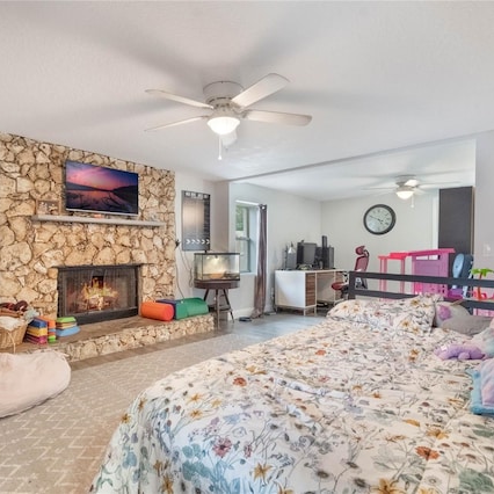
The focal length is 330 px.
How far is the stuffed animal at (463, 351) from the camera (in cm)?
178.6
